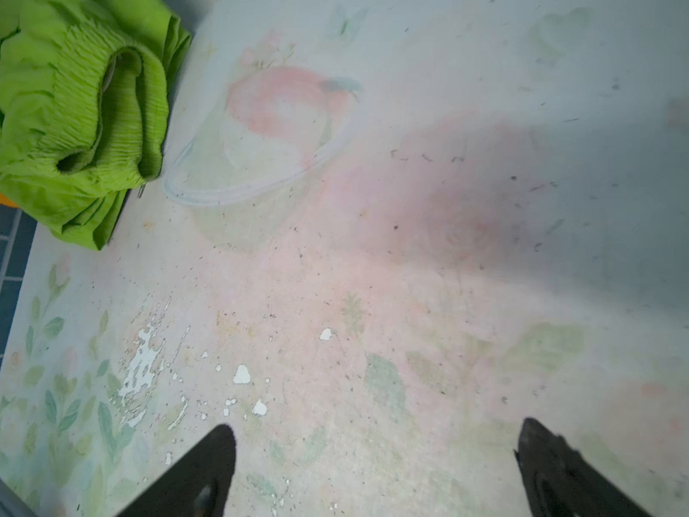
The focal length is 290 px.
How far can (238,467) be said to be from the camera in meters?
0.277

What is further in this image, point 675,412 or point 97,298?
point 97,298

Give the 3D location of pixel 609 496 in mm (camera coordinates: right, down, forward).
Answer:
(58, 49, 57)

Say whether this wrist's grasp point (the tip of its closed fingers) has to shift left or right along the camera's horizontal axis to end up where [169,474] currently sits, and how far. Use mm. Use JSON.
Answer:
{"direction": "left", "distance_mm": 50}

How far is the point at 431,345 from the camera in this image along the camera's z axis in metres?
0.215

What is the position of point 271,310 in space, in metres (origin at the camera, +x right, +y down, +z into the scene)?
(-0.069, 0.049, 0.289)

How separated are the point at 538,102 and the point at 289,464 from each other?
1.118 feet

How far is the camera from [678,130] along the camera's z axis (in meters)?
0.166

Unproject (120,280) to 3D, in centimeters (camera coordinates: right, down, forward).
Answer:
(-29.0, 2.8, 40.9)

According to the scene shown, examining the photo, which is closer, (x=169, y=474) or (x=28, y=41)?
(x=169, y=474)

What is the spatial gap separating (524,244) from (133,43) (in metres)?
0.445

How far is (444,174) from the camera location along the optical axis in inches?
9.08

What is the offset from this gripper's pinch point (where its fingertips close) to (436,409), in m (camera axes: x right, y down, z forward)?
(0.061, 0.051, 0.113)

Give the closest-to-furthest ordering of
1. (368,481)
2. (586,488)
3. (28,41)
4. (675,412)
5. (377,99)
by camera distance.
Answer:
(586,488) < (675,412) < (368,481) < (377,99) < (28,41)

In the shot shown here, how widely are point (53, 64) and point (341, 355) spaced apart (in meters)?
0.431

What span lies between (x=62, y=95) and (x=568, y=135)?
506mm

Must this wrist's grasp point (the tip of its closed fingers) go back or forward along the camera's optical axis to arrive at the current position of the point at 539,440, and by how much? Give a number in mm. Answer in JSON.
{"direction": "back", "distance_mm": 17}

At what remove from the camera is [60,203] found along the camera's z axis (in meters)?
0.410

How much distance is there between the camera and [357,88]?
0.283 meters

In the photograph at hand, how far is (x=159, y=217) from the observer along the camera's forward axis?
0.392 meters

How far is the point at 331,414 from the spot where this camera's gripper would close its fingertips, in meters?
0.167

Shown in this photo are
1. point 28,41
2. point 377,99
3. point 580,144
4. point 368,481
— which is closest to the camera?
point 580,144

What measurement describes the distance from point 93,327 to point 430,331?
44.9 centimetres

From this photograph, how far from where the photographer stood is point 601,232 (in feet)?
0.578

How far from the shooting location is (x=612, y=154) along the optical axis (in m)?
0.180

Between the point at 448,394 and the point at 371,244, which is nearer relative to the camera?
the point at 448,394

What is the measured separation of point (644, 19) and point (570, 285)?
0.587 feet
